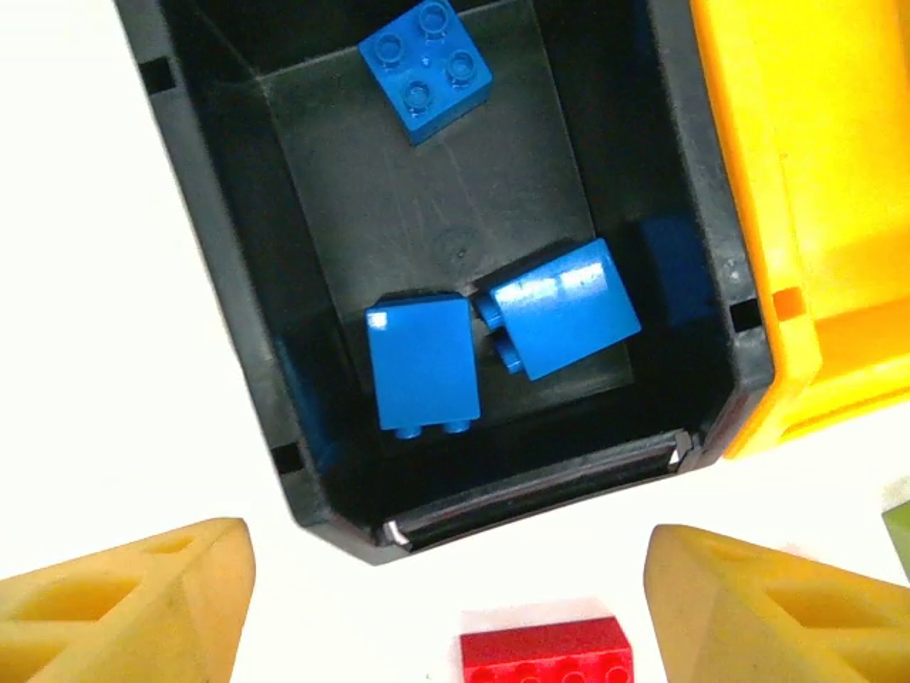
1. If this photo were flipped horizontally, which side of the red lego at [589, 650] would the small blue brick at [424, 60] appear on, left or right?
right
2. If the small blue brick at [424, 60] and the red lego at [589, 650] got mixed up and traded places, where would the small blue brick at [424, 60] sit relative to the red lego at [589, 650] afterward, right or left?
right
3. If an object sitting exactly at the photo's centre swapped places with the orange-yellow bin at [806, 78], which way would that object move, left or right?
right
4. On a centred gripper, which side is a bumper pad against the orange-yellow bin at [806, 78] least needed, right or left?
left
